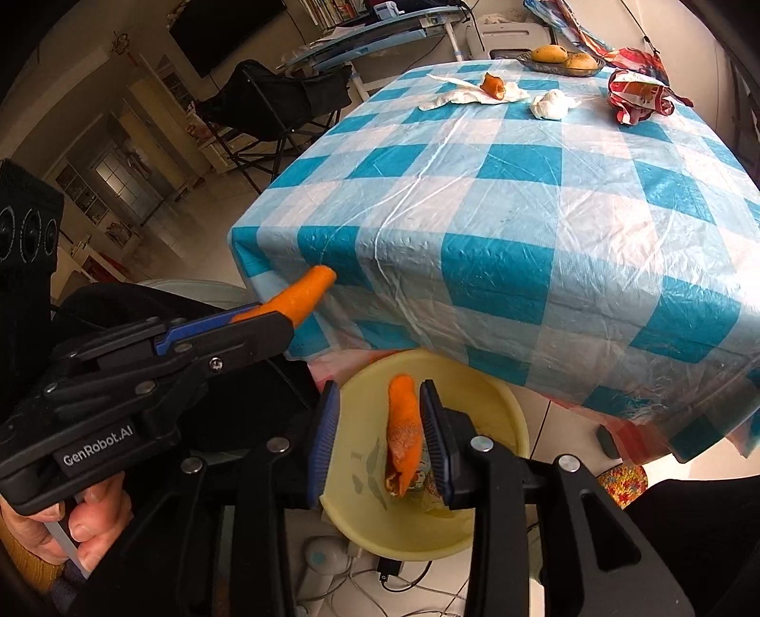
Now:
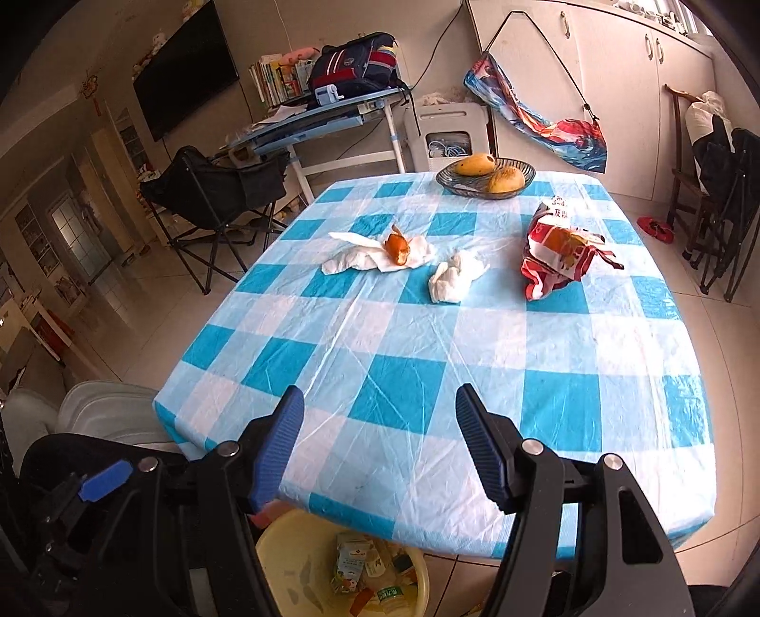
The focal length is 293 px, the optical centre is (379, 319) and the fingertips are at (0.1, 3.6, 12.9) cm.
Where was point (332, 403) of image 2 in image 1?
[456, 171]
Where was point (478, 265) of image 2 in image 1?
[570, 100]
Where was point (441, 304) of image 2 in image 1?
[543, 120]
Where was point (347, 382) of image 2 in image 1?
[469, 159]
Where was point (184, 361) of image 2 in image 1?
[271, 188]
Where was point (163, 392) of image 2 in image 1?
[244, 216]
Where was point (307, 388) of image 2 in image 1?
[425, 166]
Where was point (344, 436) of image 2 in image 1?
[476, 189]
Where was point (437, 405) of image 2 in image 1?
[564, 170]
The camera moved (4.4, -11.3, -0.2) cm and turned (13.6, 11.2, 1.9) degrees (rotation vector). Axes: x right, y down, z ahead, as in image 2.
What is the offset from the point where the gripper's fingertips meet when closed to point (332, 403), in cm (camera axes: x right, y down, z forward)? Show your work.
Same point in image 1: (456, 171)
Lens distortion: too large to triangulate
Depth ~ 19.5 cm
Right of the camera ~ -3.3 cm
Down from the camera ~ 5.8 cm
From the fingertips = (right, down, depth) - fingertips = (-3.3, 5.8, 19.5) - (0.1, 3.6, 12.9) = (-3.4, 2.2, 6.6) cm
Between the fingers? no
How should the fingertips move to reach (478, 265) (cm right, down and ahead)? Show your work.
Same point in image 1: (570, 100)
Lens distortion: too large to triangulate
Depth ~ 24.5 cm
Right of the camera ~ 8.7 cm
Down from the camera ~ -4.7 cm
From the fingertips = (right, down, depth) - fingertips = (8.7, -4.7, 24.5) - (0.1, 3.6, 12.9) = (8.6, -8.3, 11.6) cm
Between the fingers? no
